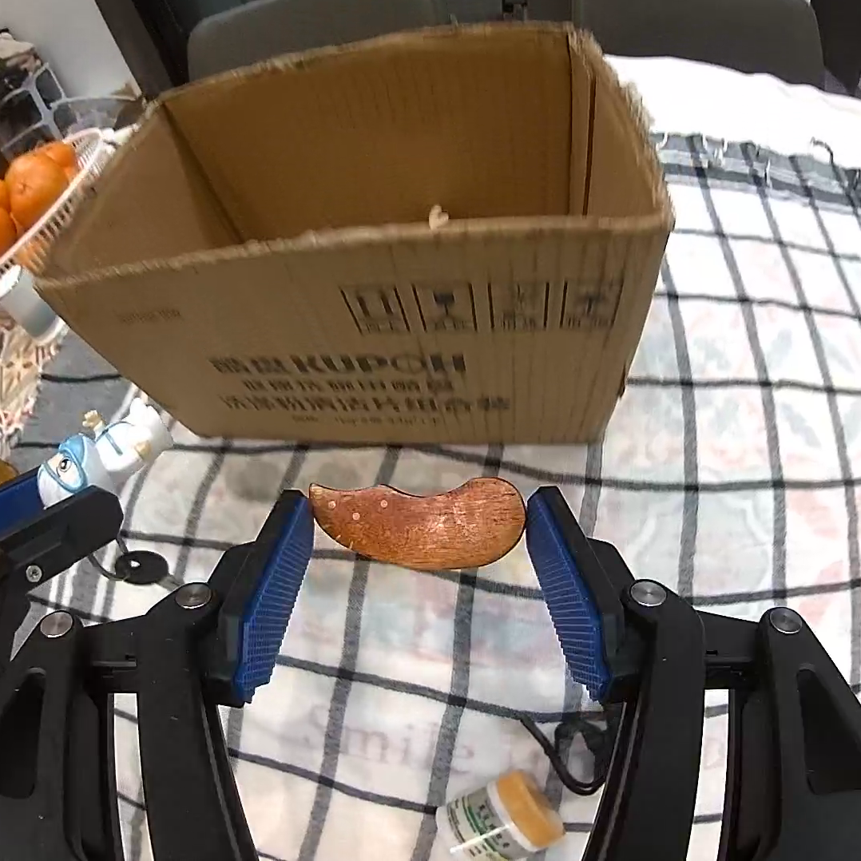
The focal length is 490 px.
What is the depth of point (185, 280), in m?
0.14
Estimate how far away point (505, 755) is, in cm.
16.5
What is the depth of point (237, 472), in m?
0.26
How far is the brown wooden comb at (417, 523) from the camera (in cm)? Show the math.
True span ≈ 1.8 cm
Endpoints: (416, 496), (419, 569)
Span in pixels = √((419 - 416)² + (569 - 496)²) = 73 px
Depth = focal length · true span / span in pixels = 490 · 1.8 / 73 = 12.1 cm
